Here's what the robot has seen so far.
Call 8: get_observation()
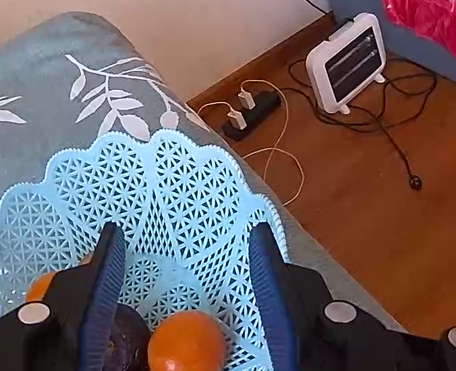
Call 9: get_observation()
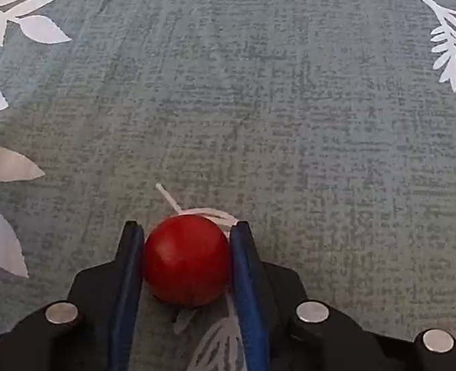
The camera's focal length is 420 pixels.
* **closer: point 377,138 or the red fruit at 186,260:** The red fruit at 186,260
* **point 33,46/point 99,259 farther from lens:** Point 33,46
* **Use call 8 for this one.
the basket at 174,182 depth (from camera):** 0.24 m
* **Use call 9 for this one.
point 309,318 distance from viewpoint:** 0.08 m
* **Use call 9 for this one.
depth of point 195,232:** 0.11 m
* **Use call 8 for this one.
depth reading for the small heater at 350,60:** 1.21 m
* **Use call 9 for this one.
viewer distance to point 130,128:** 0.16 m
